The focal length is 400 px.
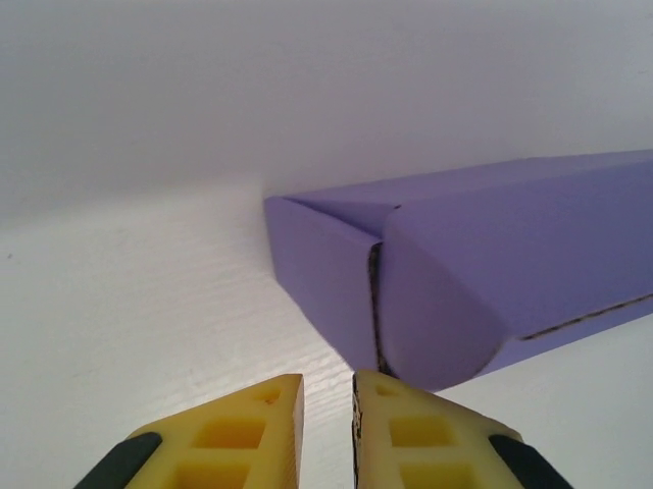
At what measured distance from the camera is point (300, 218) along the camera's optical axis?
0.445 ft

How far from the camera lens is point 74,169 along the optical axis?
0.15m

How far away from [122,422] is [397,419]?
14.9 centimetres

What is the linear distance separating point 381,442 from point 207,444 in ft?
0.10

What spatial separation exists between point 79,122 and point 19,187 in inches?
1.29

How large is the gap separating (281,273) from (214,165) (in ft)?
0.18

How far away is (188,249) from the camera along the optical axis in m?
0.17

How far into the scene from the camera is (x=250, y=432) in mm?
69

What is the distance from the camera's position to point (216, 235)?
6.87 inches

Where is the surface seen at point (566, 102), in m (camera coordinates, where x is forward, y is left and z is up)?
(0.232, -0.143, 0.083)

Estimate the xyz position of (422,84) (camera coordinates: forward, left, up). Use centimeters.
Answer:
(20.0, -5.0, 8.1)

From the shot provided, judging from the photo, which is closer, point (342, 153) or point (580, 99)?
point (342, 153)

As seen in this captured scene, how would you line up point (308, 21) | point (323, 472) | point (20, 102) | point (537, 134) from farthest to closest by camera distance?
point (537, 134)
point (323, 472)
point (308, 21)
point (20, 102)

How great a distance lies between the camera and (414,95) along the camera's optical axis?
0.652 ft

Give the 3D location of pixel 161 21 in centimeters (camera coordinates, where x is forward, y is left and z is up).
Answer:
(15.8, 6.4, 8.9)

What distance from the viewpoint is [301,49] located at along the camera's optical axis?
7.00 inches

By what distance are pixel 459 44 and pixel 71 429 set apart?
25.3cm

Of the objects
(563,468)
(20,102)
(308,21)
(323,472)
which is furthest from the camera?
(563,468)

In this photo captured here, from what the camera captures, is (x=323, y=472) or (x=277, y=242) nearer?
(x=277, y=242)

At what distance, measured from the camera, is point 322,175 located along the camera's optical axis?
0.19m

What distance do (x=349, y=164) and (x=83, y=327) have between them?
135mm

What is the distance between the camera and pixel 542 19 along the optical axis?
0.721 feet

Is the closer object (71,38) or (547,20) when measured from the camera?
(71,38)
